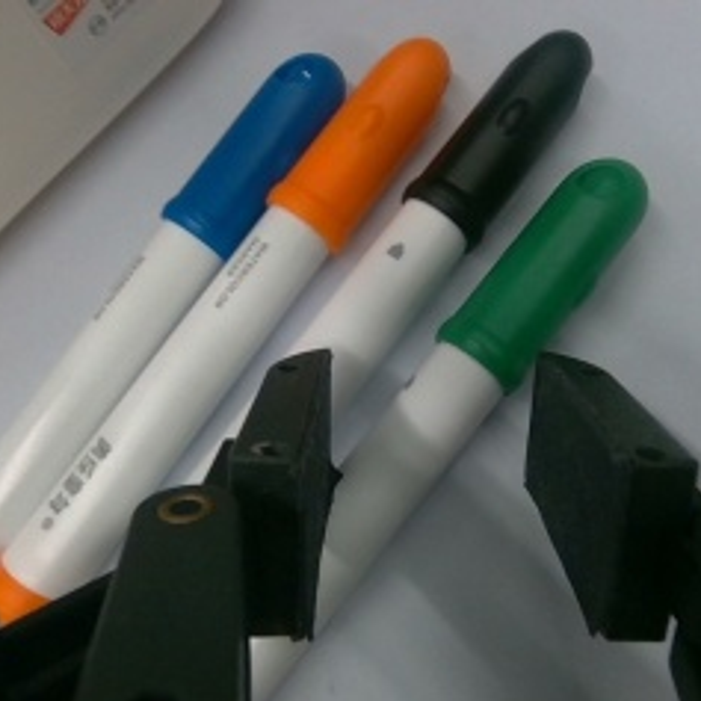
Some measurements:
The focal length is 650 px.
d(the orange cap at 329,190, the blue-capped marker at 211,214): 0.02 meters
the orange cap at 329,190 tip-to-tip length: 0.04 meters
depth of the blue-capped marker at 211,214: 0.12 meters
